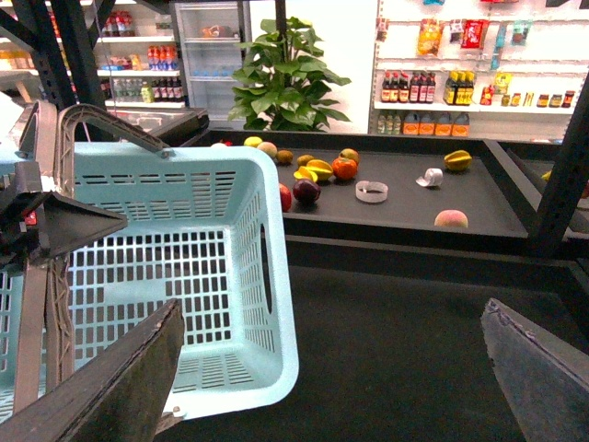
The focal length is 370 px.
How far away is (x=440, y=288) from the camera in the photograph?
2.552ft

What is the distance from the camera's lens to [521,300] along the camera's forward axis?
73.7cm

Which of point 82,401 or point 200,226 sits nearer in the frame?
point 82,401

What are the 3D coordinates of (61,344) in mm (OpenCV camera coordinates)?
(-153, 78, 238)

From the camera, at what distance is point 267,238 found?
43.1 centimetres

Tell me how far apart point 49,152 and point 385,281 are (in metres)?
0.683

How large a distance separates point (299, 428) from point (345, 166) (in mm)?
898

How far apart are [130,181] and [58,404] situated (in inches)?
16.53

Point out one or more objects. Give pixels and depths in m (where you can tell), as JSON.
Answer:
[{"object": "basket", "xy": [184, 248], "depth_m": 0.579}, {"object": "yellow star fruit", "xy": [456, 159], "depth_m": 1.307}, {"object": "mango", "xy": [320, 169], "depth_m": 1.253}, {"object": "white tape ring", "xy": [373, 191]}, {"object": "dark plum", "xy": [307, 191], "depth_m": 1.109}, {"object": "black post", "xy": [561, 175], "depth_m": 0.684}]

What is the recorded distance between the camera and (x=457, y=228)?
0.860m

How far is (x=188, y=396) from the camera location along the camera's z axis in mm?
381

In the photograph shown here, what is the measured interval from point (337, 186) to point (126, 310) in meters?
0.831

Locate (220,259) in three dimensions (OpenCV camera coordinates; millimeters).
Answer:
(-119, 54, 586)

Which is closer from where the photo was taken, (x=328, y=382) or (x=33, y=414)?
(x=33, y=414)

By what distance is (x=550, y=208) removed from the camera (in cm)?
72.0

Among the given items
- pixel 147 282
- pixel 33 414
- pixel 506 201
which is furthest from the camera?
pixel 506 201

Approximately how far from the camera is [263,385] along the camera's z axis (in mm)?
389

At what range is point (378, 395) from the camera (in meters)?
0.573
